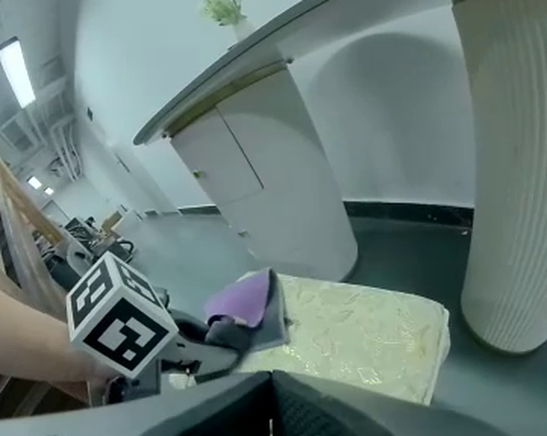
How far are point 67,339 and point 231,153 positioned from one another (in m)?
0.491

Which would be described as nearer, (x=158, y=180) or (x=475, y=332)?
(x=475, y=332)

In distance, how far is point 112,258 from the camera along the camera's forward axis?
19.1cm

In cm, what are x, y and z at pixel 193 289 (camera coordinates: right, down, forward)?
(-51.2, 44.2, 135.4)

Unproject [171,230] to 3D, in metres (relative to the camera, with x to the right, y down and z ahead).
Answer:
(-1.160, 0.121, 2.518)

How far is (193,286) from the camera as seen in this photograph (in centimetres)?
138.1

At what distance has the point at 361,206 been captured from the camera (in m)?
1.056

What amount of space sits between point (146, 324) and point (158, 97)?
1741mm

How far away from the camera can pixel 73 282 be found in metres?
1.366

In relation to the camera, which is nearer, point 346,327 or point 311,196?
point 346,327

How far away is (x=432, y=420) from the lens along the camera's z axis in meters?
0.047

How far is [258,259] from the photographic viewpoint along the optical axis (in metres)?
0.796

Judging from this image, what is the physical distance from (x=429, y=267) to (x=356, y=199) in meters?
0.458

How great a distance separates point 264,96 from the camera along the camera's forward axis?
0.524 metres

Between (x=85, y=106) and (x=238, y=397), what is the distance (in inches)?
144.37

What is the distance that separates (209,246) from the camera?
1.743 metres

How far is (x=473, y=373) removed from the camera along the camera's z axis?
389 millimetres

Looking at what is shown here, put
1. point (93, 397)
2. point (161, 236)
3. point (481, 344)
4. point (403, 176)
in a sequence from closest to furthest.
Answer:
1. point (93, 397)
2. point (481, 344)
3. point (403, 176)
4. point (161, 236)

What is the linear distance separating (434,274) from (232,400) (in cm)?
85.1

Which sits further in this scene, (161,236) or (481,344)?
(161,236)

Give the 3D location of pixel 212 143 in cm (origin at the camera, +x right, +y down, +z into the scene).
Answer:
(-14.3, -18.2, 54.5)

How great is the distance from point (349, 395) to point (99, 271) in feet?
0.724

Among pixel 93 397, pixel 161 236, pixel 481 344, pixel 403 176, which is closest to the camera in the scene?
pixel 93 397
